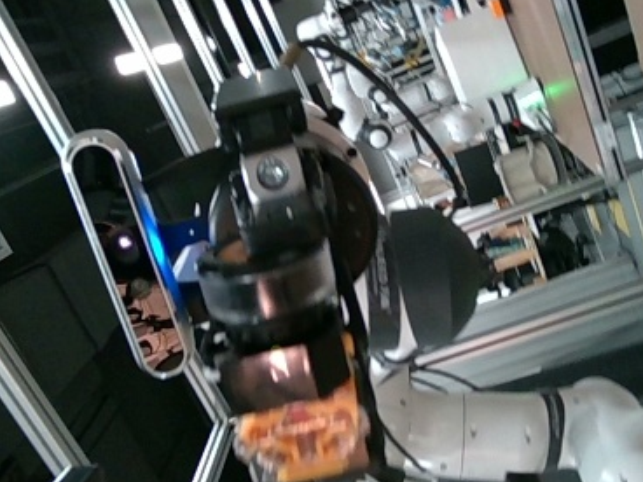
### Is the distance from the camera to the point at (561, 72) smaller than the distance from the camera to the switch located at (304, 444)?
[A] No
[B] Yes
A

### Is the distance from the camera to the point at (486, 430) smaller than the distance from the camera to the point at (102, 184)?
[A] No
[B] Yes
A

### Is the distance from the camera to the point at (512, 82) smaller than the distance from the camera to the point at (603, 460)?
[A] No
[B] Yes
A

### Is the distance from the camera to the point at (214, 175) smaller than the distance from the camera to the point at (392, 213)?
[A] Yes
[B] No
A

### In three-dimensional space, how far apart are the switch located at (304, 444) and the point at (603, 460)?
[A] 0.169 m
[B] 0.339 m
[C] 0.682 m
C

